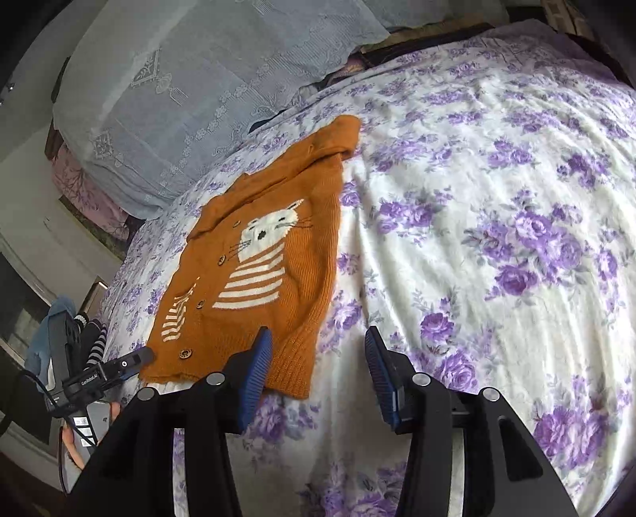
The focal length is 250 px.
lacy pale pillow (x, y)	[206, 80]
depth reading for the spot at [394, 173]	19.4 cm
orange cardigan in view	Yes
